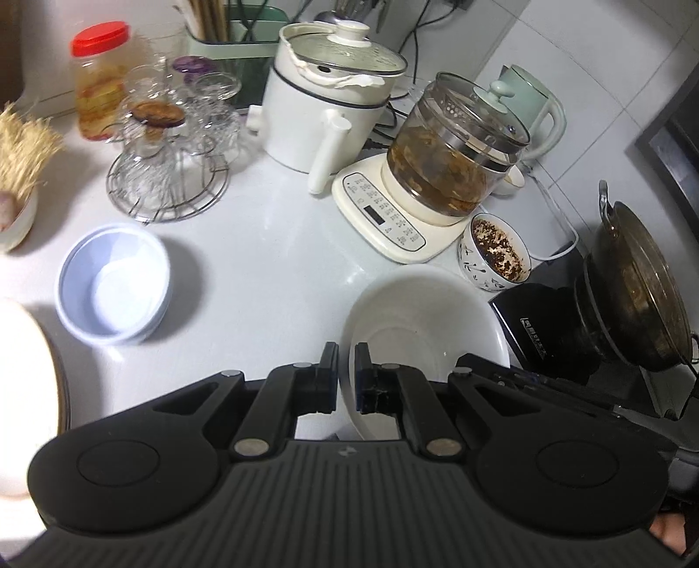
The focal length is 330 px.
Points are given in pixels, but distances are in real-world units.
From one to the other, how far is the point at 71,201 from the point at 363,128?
41.1 cm

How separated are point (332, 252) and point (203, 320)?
18.1 cm

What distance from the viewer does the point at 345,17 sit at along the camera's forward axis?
41.8 centimetres

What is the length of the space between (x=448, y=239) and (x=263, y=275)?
0.26m

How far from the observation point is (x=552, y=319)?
489mm

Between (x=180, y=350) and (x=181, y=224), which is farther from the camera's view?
(x=181, y=224)

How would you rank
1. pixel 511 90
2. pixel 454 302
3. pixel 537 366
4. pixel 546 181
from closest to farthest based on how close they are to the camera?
pixel 454 302 < pixel 511 90 < pixel 537 366 < pixel 546 181

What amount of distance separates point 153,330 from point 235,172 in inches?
9.70

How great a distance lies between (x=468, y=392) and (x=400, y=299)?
0.374 feet

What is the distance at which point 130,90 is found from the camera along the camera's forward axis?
0.27 m

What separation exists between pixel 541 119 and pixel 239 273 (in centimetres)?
69.0

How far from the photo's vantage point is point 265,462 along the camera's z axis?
2.17 inches

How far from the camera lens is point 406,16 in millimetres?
548

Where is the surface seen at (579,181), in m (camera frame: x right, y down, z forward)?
(0.630, -0.252, 0.703)

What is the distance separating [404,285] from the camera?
7.47 inches

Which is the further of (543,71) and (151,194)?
(543,71)

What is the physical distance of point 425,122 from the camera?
36.2 cm

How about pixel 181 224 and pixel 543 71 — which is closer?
pixel 181 224

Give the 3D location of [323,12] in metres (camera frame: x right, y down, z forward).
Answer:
(-0.041, -0.435, 0.413)

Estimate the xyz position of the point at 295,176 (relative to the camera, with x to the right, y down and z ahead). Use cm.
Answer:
(-7.8, -14.3, 45.9)

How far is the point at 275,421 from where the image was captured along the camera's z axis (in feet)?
0.23

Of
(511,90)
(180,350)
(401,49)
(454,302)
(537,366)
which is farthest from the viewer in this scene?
(401,49)

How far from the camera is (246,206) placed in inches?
15.77
